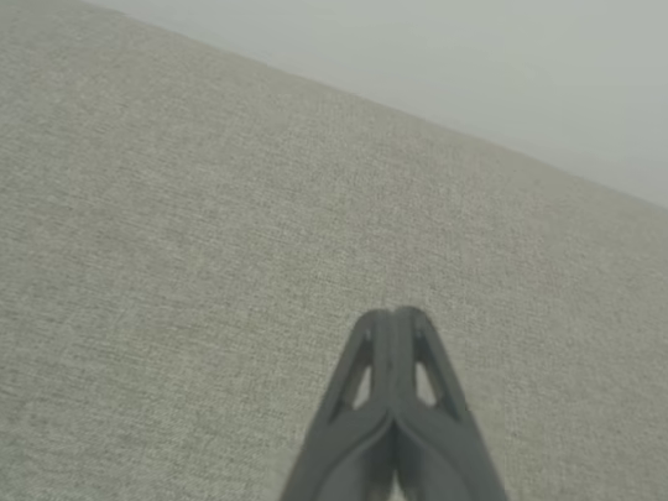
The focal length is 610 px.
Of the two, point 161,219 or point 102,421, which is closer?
point 102,421

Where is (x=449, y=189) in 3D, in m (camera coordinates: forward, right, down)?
(0.364, 0.070, -0.037)

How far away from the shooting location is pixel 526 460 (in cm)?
22.0

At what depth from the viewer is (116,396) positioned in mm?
203

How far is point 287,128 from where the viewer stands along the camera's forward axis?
1.223 feet

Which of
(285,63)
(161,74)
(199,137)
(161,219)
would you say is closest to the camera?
(161,219)

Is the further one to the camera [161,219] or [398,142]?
[398,142]

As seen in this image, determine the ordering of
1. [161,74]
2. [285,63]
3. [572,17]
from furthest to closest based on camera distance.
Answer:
[285,63], [572,17], [161,74]

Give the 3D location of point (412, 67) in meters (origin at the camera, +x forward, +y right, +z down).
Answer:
(0.621, 0.080, -0.186)

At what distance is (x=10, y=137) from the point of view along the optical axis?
29.2 centimetres

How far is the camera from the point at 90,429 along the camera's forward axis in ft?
0.632

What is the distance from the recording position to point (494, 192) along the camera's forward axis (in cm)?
38.1

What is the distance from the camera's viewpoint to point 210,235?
10.70 inches

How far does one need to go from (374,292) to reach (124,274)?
0.329 ft

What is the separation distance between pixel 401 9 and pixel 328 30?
75 millimetres

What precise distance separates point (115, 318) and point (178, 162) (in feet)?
0.345

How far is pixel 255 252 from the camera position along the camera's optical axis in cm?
27.0

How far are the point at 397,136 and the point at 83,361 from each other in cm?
26.2

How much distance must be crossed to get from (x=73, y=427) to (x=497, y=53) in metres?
0.533

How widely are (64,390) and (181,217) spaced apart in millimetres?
97

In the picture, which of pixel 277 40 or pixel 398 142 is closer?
pixel 398 142

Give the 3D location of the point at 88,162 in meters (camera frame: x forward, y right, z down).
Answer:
(0.291, -0.109, -0.039)

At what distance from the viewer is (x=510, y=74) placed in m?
0.608
